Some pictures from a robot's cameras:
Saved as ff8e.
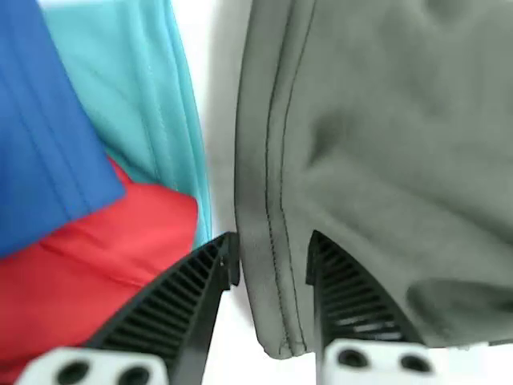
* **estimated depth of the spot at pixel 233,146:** 15 centimetres.
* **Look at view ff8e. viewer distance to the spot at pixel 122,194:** 12 centimetres.
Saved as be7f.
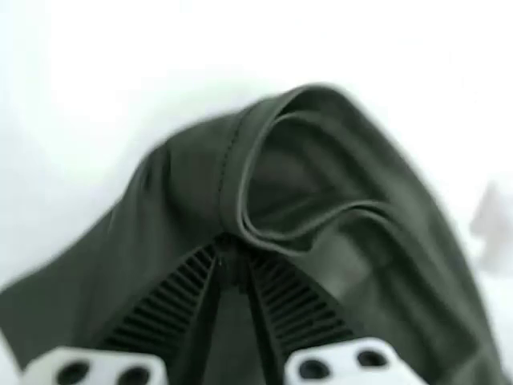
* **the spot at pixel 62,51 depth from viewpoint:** 16 centimetres.
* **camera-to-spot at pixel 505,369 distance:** 18 centimetres.
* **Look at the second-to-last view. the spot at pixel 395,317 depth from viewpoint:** 9 centimetres.
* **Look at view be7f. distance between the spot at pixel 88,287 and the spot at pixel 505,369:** 21 centimetres.
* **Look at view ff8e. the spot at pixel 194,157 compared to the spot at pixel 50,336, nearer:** The spot at pixel 50,336.
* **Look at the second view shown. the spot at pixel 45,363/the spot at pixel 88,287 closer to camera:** The spot at pixel 45,363.
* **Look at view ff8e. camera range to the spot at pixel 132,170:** 14 centimetres.
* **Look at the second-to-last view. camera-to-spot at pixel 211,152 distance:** 15 centimetres.
